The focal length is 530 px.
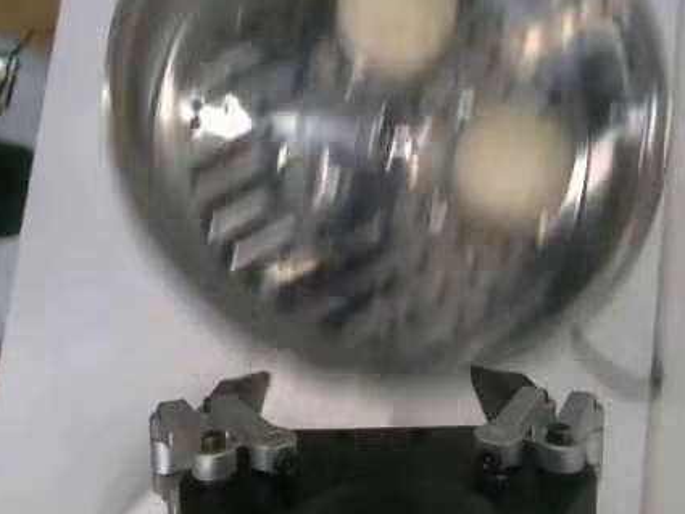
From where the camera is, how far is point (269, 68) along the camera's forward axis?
346 millimetres

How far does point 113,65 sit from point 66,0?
29.7cm

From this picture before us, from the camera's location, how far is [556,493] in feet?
0.459

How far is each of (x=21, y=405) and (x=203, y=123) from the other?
30.4 centimetres

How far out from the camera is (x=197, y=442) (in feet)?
0.495

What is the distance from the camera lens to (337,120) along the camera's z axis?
0.345 m

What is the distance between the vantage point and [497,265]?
0.341m

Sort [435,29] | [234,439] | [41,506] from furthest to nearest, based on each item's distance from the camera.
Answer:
1. [41,506]
2. [435,29]
3. [234,439]

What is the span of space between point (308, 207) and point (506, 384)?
18.2 cm

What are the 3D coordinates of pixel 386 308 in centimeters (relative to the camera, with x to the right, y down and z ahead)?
(2.8, 3.3, 33.8)

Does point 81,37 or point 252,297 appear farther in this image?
point 81,37

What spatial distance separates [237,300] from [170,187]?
0.080m

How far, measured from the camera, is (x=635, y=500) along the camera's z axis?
1.606 ft

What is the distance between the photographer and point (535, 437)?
156 mm

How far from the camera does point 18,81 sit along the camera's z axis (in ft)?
3.258

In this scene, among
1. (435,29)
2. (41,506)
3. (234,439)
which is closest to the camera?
(234,439)

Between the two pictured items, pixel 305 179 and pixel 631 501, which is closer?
pixel 305 179

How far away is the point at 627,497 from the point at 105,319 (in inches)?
20.05

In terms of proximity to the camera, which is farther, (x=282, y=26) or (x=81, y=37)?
(x=81, y=37)

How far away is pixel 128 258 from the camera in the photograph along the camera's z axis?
1.552ft

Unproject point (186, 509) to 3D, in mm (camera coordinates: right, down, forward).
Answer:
(-41, 66, 137)

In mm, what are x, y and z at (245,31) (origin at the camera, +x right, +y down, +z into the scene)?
(-62, -145, 346)

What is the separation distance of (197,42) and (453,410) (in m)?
0.368
